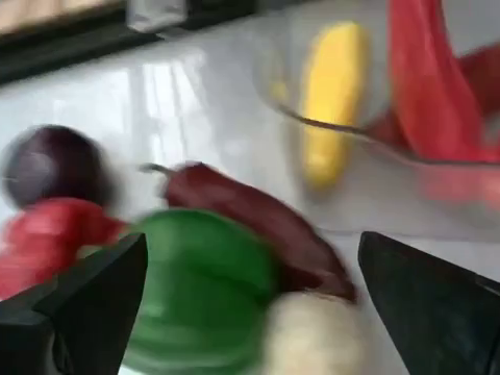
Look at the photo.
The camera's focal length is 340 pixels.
<question>Sweeping your gaze down the frame from its upper edge, which would you notice first, the red pepper located at (440,116) or the green pepper located at (210,284)?
A: the red pepper
B: the green pepper</question>
<answer>A</answer>
<question>If someone said the red pepper located at (440,116) is to the right of the green pepper located at (210,284) in this photo, would they be wrong?
A: yes
B: no</question>
<answer>B</answer>
<question>Would the left arm have the shorter reach to the red pepper located at (440,116), if arms stood at the photo's left and right edges?
A: no
B: yes</question>
<answer>A</answer>
